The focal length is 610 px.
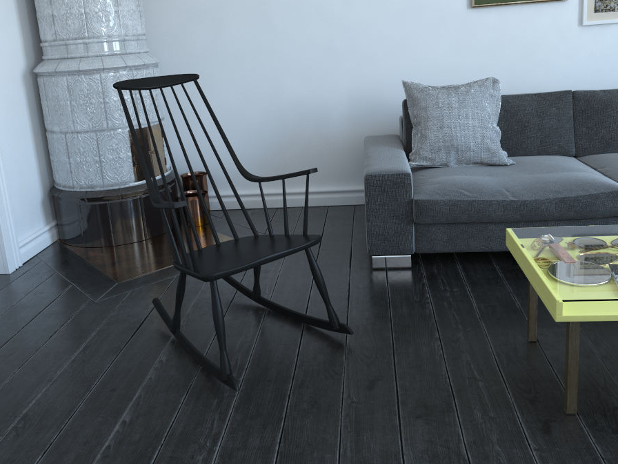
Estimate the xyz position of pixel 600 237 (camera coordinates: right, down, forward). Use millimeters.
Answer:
(5093, 92, 10752)

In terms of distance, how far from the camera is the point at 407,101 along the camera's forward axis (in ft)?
10.9

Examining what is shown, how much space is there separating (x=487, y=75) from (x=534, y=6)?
1.58ft

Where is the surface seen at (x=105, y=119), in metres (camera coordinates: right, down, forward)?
(-1.15, -0.63, 3.36)

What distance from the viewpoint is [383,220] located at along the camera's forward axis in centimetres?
288

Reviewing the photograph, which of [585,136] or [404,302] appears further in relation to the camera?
[585,136]

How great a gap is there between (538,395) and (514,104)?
6.38 ft

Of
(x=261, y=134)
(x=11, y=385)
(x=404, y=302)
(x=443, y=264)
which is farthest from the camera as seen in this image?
(x=261, y=134)

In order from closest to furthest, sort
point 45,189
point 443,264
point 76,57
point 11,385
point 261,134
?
1. point 11,385
2. point 443,264
3. point 76,57
4. point 45,189
5. point 261,134

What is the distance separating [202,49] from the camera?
382 cm

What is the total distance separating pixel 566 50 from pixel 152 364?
299cm

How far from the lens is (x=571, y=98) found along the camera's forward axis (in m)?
3.38

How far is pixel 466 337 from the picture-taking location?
231cm

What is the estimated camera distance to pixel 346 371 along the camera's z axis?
7.05 ft

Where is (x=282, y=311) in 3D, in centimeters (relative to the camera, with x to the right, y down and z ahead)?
(-11, 33, 257)

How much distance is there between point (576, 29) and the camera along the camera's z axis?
11.8 ft

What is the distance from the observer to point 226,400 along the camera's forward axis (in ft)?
6.66

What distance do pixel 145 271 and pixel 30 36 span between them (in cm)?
160

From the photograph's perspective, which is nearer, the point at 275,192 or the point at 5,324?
the point at 5,324

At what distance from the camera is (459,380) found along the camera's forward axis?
206 centimetres

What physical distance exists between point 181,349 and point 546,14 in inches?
113

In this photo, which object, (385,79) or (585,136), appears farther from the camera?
(385,79)

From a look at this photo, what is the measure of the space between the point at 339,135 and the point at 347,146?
0.09 meters
